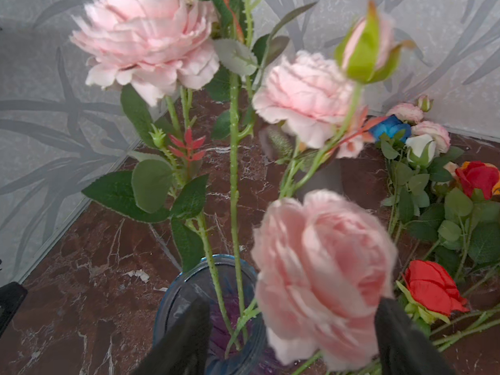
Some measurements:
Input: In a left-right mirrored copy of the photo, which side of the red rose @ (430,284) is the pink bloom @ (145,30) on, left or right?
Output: Right.
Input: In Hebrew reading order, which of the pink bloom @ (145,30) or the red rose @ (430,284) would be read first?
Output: The red rose.
